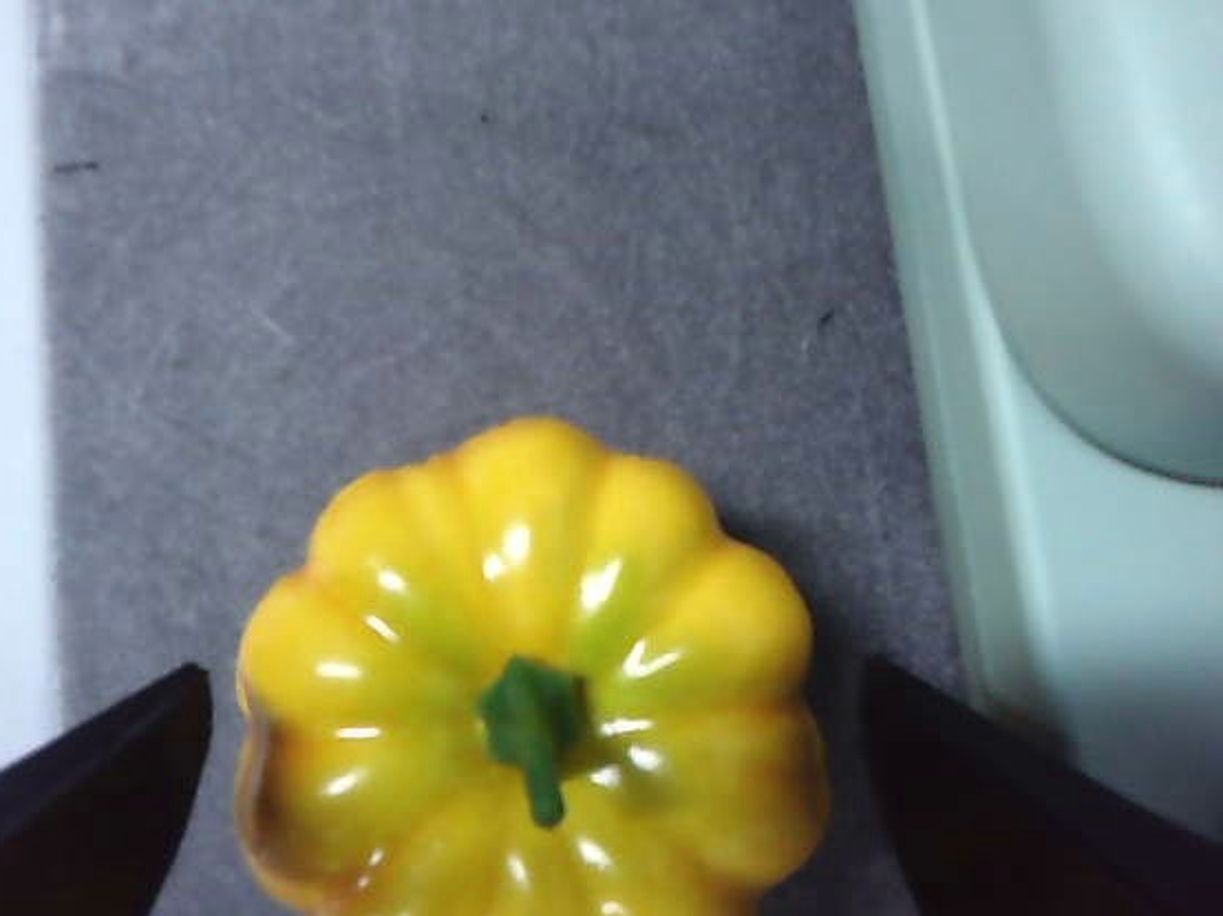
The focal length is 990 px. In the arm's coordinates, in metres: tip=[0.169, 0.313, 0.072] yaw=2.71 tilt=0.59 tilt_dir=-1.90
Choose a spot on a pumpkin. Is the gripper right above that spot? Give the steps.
Pumpkin: at (535, 716)
Where the gripper would land: (542, 694)
Gap right in the image: about 0.000 m
Gap up in the image: about -0.002 m
Image right, in the arm's axes = (cos(yaw), sin(yaw)) = (cos(2.71), sin(2.71)) = (-0.908, 0.418)
Image up, in the arm's axes = (-sin(yaw), cos(yaw)) = (-0.418, -0.908)
Move = gap right * image right + gap up * image up = 0.000 * (-0.908, 0.418) + (-0.002) * (-0.418, -0.908) = (0.001, 0.002) m
New position = tip + move = (0.169, 0.313) + (0.001, 0.002) = (0.170, 0.315) m
Length of the move = sqrt(0.001^2 + 0.002^2) = 0.002 m
Lined up (within 0.02 m)? 0.002 < 0.02, so yes
